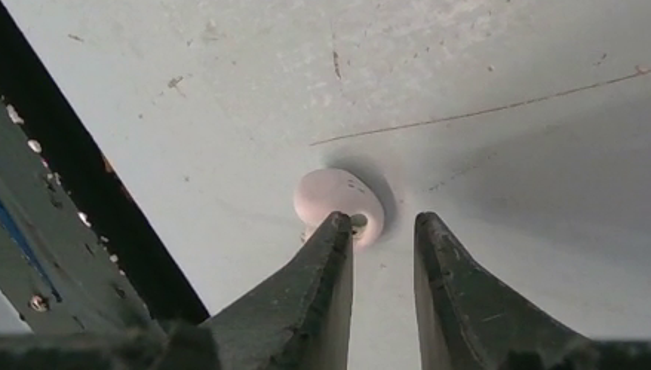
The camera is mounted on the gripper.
From the lens, the spot at pixel (392, 367) is about 20.8 centimeters away.
From the viewpoint of this photo, the spot at pixel (190, 207) is 21.9 centimeters away.
From where the picture was taken, the spot at pixel (375, 26) is about 13.8 centimeters away.
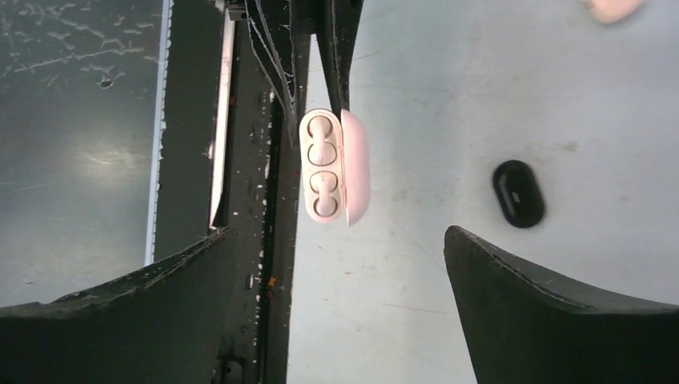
From the lens, the spot at pixel (20, 152) is about 38.1 centimeters away.
From the viewpoint of this photo, the spot at pixel (286, 181) is 36.5 centimeters away.
From where the picture was taken, the spot at pixel (584, 119) is about 33.6 centimeters away.
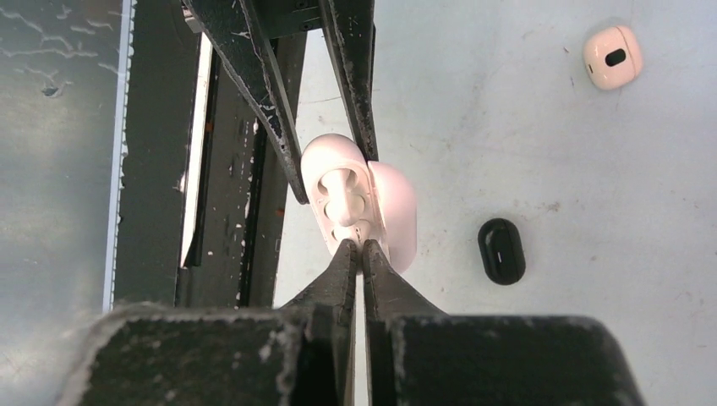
From the lens, the spot at pixel (219, 123) is about 33.8 centimeters away.
From the viewpoint of this photo, the spot at pixel (386, 24) is 33.6 centimeters away.
From where the picture was taken, the spot at pixel (162, 74) is about 32.7 centimeters away.
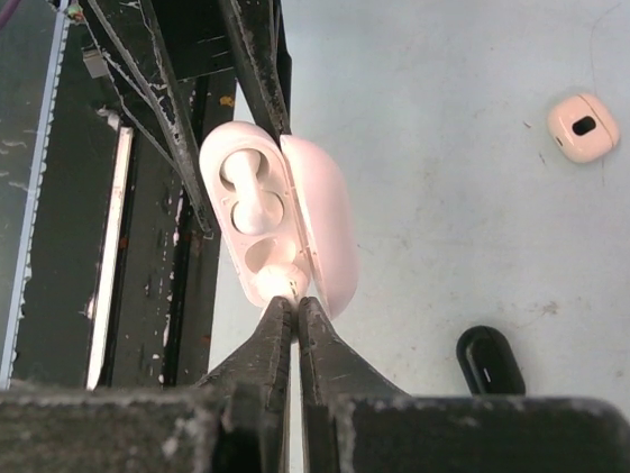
From the lens, the spot at pixel (271, 324) is about 11.6 centimeters away.
From the viewpoint of this photo, the spot at pixel (437, 228) is 39.6 centimeters away.
From where the picture was taken, the spot at pixel (578, 58) is about 42.5 centimeters away.
